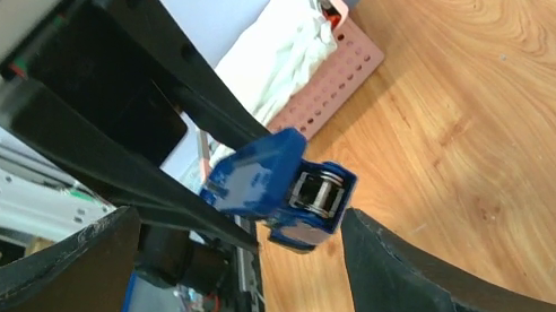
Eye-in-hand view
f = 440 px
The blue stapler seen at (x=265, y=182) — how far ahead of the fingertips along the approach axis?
1.2 cm

